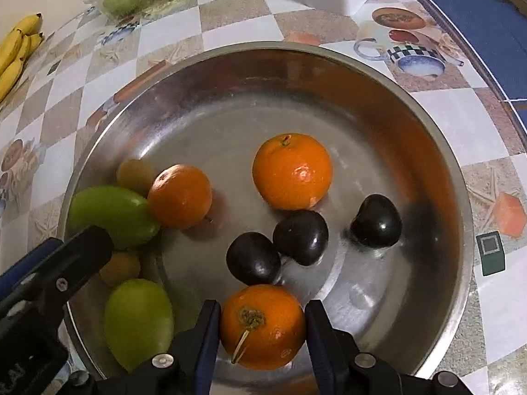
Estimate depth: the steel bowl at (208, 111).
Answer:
About 0.178 m.
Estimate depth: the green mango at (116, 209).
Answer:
About 0.146 m.
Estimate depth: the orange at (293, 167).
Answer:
About 0.127 m.
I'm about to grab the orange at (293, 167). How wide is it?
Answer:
About 0.039 m.
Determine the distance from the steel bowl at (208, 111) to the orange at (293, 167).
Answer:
About 0.090 m.
